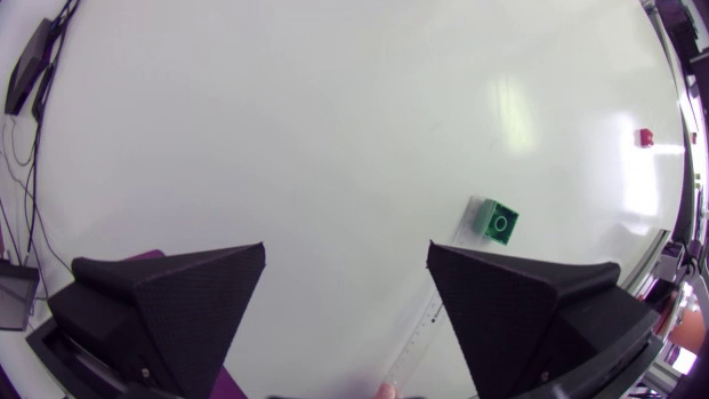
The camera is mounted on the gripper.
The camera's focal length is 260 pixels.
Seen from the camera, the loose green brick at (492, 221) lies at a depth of 20.9 cm.
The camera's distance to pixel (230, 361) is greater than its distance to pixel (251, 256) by 13.1 cm.
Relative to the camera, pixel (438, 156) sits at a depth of 21.4 cm.
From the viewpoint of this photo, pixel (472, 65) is 20.8 cm away.
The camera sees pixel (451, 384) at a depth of 24.4 cm.
